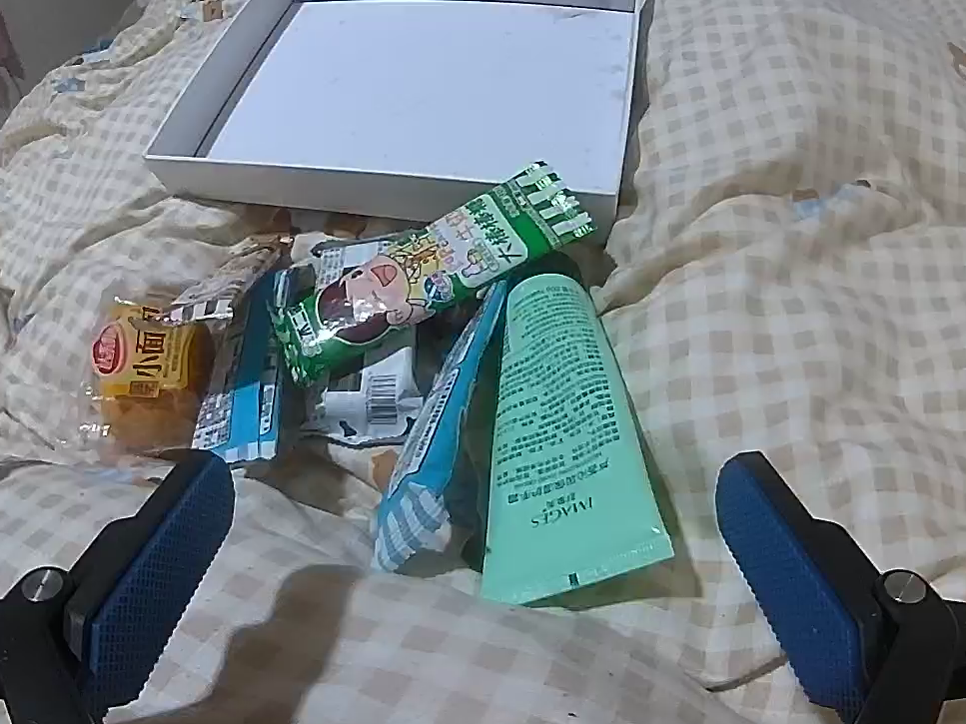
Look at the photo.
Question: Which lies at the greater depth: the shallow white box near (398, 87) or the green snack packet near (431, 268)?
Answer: shallow white box

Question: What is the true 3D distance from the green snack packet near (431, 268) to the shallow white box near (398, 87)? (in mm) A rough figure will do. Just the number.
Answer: 165

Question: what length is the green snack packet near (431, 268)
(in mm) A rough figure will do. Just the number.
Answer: 132

